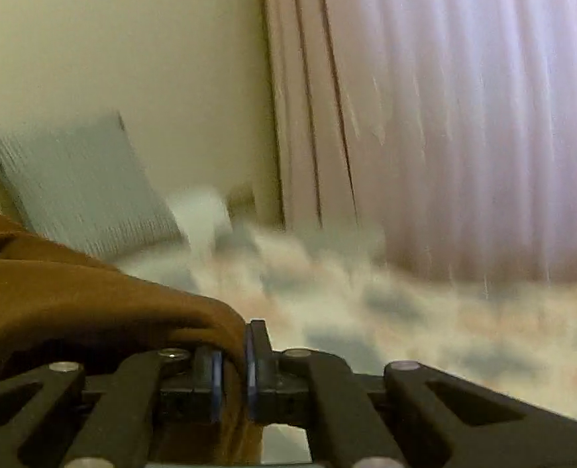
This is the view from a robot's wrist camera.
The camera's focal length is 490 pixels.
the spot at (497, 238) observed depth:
63.8 inches
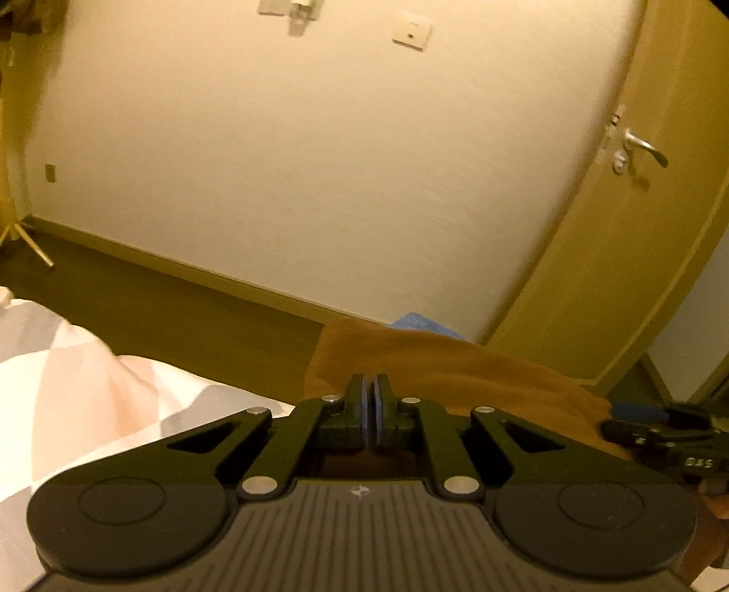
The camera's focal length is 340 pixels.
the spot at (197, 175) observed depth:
39.7 inches
